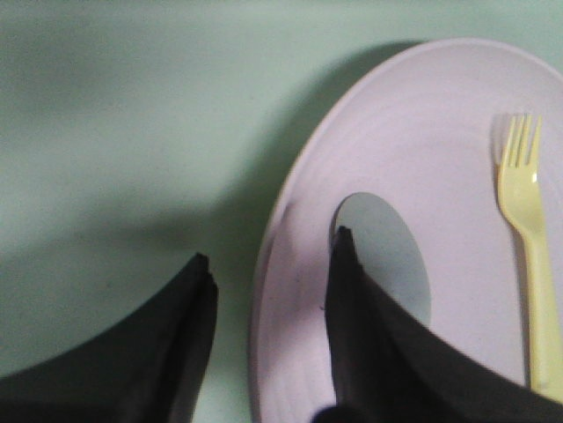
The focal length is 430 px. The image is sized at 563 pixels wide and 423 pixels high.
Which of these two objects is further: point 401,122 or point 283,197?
point 401,122

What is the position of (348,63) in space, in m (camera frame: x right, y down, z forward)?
(0.028, -0.054, 0.182)

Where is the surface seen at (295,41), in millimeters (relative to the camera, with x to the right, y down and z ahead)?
(5, -59, 171)

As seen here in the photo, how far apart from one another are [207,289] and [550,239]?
201 millimetres

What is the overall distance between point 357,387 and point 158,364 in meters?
0.048

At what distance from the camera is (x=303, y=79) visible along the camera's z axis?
17.2 centimetres

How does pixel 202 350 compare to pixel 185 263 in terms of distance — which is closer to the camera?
pixel 202 350

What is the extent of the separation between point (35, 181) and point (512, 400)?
0.421ft

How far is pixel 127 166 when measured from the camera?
0.140 m

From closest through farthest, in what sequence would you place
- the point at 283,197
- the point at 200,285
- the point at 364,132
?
the point at 200,285 < the point at 283,197 < the point at 364,132

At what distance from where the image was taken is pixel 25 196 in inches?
4.97

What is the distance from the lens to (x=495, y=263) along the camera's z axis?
0.695ft

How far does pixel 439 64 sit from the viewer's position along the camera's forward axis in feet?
0.571

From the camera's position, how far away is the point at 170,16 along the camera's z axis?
14.8 cm

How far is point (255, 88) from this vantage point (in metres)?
0.162

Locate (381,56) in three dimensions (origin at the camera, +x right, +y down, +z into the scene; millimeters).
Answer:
(44, -59, 190)

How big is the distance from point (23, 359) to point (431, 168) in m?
0.168

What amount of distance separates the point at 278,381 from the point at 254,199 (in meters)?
0.063

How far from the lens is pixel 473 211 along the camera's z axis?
8.14 inches

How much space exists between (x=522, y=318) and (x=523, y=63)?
0.124m

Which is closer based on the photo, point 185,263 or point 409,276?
point 185,263

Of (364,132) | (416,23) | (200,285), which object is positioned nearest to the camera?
(200,285)

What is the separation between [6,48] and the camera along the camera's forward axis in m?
0.126
